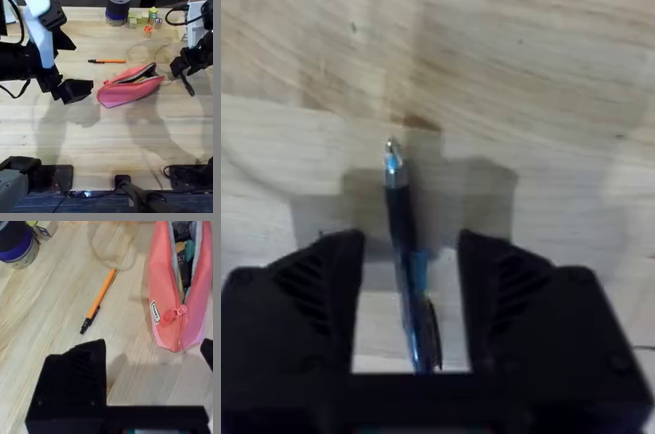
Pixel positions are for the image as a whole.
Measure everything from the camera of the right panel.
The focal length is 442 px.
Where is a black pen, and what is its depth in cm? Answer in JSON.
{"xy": [408, 259], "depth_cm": 20.3}
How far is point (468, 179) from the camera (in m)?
0.19
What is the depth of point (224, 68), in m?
0.17
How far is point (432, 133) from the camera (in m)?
0.18
